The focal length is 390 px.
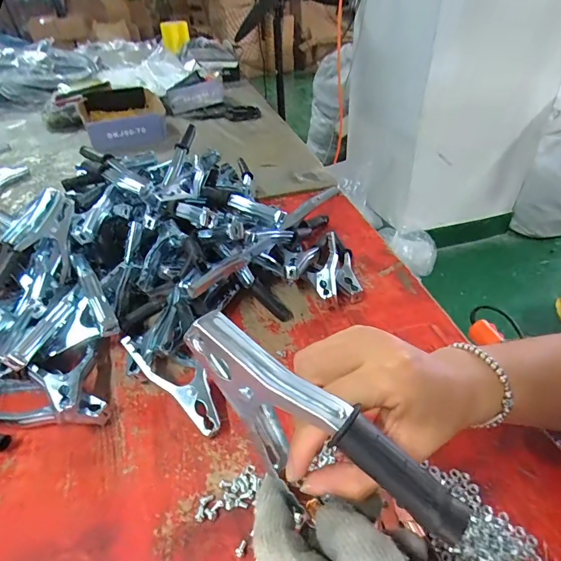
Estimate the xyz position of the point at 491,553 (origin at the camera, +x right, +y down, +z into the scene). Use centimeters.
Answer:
(15.8, 20.4, 29.1)

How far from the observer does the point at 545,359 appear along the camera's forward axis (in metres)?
0.282

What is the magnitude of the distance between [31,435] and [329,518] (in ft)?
1.117

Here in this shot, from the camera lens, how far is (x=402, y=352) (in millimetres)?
202

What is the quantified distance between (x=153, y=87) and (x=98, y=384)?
1.167m

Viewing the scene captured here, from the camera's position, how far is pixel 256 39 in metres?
2.048

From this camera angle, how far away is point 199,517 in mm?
321

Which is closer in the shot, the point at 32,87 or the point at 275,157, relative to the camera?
the point at 275,157

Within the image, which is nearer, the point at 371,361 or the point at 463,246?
the point at 371,361

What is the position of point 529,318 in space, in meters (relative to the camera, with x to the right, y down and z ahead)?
(1.121, 0.173, 1.749)

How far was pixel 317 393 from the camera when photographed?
7.30 inches

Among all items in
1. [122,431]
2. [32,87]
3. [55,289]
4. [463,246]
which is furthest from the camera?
[463,246]

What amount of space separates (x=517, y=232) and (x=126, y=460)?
89.50 inches

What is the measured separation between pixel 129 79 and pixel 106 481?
1.397 metres

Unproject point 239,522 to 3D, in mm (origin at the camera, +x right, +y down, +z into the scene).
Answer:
(-34, 199, 319)

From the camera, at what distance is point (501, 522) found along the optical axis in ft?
1.013

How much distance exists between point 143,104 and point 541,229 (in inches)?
80.57

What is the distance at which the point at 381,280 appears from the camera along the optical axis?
551 mm

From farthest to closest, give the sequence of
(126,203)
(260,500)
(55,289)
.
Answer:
(126,203) > (55,289) > (260,500)

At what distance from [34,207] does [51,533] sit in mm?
399

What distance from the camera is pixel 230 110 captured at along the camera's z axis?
48.27 inches

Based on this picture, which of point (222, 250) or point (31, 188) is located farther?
point (31, 188)

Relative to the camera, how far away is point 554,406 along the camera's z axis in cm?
28.2
